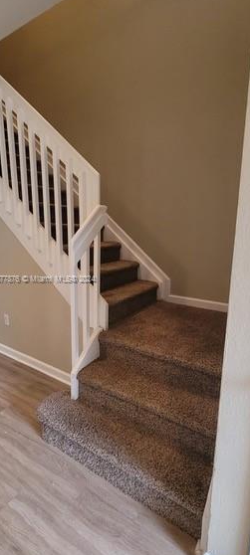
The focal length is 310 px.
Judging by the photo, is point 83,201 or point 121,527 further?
point 83,201

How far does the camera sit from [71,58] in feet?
10.2

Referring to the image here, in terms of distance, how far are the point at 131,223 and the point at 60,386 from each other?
162 cm

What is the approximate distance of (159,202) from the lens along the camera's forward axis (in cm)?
282

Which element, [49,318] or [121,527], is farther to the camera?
[49,318]

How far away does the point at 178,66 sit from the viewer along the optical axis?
99.0 inches

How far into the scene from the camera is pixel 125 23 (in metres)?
2.71

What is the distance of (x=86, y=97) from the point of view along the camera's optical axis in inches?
122

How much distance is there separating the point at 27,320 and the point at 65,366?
0.53 meters

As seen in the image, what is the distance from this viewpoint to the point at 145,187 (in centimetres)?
287

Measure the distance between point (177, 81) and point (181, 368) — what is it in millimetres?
2271

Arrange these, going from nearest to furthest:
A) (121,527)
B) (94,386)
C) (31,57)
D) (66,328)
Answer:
(121,527)
(94,386)
(66,328)
(31,57)

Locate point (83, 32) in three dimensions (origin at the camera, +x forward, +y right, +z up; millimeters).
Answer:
(2990, -404, 2369)

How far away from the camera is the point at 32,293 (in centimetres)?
256

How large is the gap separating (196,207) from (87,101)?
5.23 feet

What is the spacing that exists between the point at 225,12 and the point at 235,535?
10.2ft

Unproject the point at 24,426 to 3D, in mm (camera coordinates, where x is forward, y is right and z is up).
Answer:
(2033, -666, -987)

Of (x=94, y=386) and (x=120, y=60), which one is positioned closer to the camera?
(x=94, y=386)

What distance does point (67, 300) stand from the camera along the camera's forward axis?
231 cm

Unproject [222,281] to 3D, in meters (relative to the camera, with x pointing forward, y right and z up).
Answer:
(2.62, 0.83, -0.04)

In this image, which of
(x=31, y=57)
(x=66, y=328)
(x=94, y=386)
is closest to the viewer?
(x=94, y=386)

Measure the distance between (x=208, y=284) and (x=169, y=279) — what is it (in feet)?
1.21

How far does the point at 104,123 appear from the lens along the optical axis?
3.02 meters
